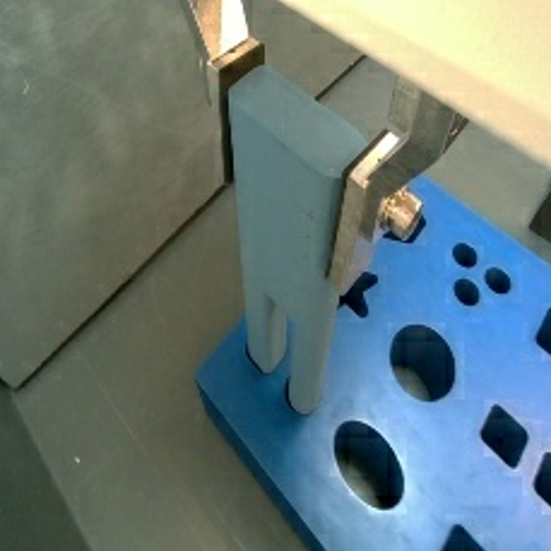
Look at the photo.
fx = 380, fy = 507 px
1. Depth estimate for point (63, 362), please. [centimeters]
30.7 cm
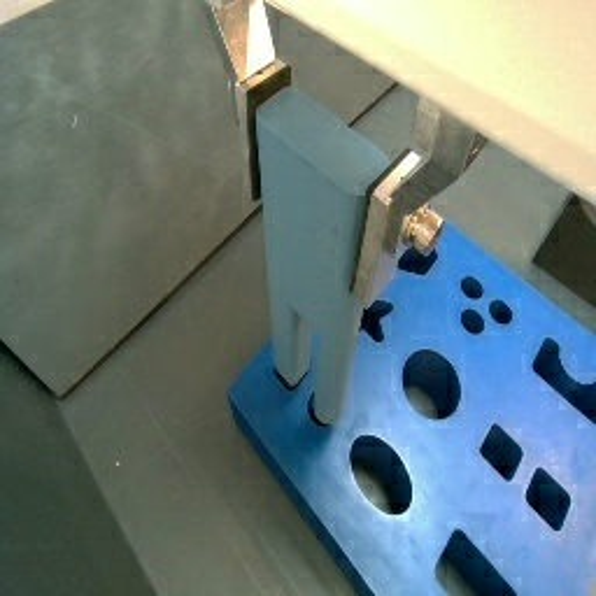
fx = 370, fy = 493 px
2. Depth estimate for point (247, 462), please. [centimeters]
29.5 cm
